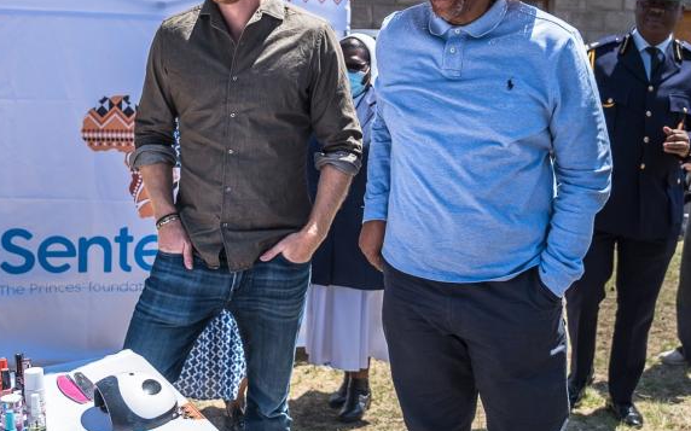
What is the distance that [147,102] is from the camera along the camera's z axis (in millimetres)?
2853

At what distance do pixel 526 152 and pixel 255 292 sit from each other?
1.00m

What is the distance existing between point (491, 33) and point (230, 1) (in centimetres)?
85

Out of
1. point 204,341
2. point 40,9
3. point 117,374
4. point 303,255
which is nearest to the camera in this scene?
point 117,374

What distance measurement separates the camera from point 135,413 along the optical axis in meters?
2.12

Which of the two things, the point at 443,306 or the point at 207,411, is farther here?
the point at 207,411

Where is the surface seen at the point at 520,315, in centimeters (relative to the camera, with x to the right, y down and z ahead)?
(46, 26, 242)

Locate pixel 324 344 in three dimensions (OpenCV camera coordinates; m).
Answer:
(-0.11, 0.66, 4.55)

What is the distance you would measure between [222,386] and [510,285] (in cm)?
173

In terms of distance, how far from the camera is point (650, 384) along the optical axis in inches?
202

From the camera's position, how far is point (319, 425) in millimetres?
4448

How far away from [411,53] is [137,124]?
981 mm

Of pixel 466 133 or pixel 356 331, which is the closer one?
pixel 466 133

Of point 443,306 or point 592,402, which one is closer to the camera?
point 443,306

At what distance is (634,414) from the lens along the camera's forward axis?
4.46 m

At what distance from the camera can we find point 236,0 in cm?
274

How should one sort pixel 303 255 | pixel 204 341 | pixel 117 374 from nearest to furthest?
pixel 117 374 < pixel 303 255 < pixel 204 341

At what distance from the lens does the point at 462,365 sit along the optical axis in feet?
8.47

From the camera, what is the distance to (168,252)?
2827mm

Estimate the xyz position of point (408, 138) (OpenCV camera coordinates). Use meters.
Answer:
(0.18, -0.22, 2.54)

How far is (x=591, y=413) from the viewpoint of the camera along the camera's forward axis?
457 cm

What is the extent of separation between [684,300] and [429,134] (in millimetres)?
3462

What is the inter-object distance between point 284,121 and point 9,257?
7.98 ft
